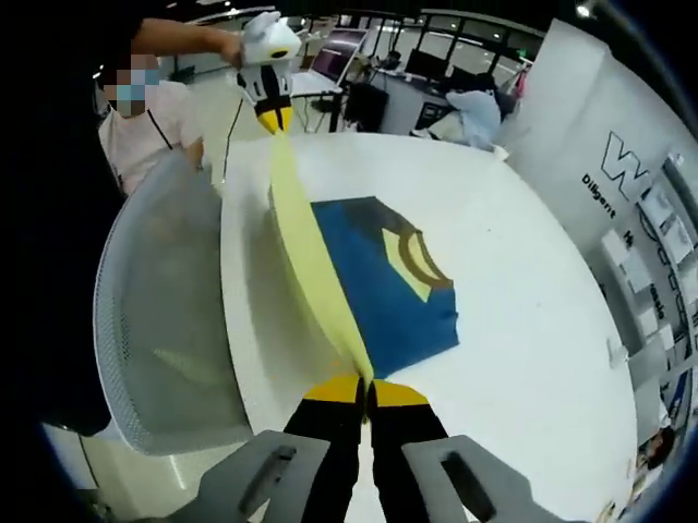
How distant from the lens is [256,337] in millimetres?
278

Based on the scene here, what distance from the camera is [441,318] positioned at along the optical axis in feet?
1.135

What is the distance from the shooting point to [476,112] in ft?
4.964

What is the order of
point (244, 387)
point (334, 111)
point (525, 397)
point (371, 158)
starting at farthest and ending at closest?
point (334, 111), point (371, 158), point (525, 397), point (244, 387)

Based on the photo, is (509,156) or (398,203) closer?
(398,203)

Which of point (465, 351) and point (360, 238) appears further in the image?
point (360, 238)

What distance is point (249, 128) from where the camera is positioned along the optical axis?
2.062m

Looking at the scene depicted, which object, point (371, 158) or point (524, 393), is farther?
point (371, 158)

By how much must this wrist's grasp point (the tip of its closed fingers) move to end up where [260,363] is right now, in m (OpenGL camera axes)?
(-0.142, -0.062, -0.133)

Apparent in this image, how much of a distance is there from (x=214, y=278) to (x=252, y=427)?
0.231m

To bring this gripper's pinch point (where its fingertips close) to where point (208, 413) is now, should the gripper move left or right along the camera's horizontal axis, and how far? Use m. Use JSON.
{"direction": "left", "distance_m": 0.178}

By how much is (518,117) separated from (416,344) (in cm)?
267.5

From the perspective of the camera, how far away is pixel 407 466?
4.6cm

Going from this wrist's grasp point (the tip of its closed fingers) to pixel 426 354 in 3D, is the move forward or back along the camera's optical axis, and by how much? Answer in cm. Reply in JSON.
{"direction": "forward", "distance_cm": 18.4}

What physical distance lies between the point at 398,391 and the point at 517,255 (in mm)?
566

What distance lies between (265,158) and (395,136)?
459 millimetres

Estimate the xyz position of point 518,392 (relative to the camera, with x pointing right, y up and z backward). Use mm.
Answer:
(281, -216, -301)

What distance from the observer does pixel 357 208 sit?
1.446 feet

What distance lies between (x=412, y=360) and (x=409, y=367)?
0.012m

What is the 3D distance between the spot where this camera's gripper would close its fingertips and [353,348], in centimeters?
1.9

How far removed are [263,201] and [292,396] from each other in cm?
35.4

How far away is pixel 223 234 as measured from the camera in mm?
351

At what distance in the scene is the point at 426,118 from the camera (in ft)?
6.017

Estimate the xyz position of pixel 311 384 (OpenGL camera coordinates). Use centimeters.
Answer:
(-6.3, -14.0, -26.1)

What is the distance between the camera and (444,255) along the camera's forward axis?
42.9 cm

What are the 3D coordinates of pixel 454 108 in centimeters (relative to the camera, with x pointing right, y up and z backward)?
(91.9, 163.2, -173.0)

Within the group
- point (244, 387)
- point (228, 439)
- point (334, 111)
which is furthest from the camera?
point (334, 111)
